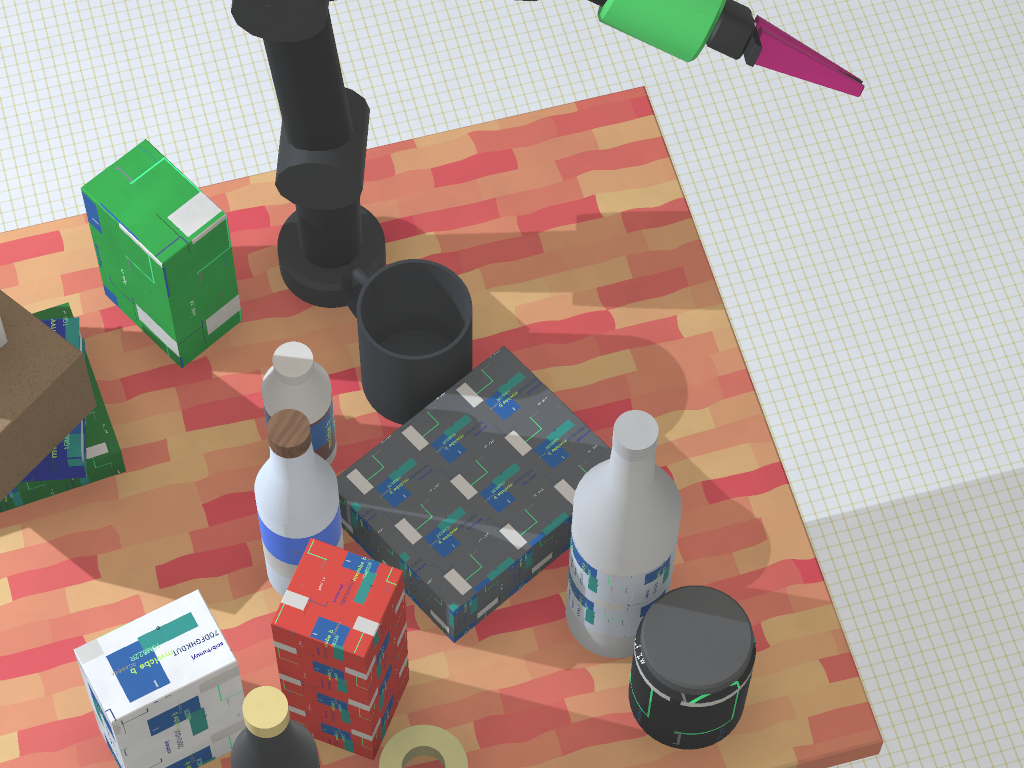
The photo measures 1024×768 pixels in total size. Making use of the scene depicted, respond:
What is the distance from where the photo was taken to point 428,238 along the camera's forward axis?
89.26 inches

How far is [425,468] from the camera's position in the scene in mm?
2101

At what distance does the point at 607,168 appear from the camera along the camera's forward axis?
230.1cm

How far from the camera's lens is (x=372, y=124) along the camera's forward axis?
123.62 inches

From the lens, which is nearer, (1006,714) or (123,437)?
(123,437)

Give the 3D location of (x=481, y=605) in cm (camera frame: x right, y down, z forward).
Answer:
(-2.3, 16.6, 208.2)

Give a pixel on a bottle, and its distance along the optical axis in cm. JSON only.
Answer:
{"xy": [294, 497], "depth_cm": 197.3}

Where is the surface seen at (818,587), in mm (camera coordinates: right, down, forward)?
(234, 155, 2124)

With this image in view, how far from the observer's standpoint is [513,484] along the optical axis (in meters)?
2.10

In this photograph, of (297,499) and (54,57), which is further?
(54,57)

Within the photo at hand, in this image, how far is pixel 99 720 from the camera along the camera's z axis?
2.01m

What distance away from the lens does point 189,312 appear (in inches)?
84.65

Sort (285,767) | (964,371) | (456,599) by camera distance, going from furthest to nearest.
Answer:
(964,371), (456,599), (285,767)

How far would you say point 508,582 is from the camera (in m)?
2.09

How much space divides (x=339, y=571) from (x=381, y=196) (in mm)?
470

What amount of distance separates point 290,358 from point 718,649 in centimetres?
38.0

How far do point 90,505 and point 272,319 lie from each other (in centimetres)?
21.3

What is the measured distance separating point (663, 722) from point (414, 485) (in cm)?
26.0
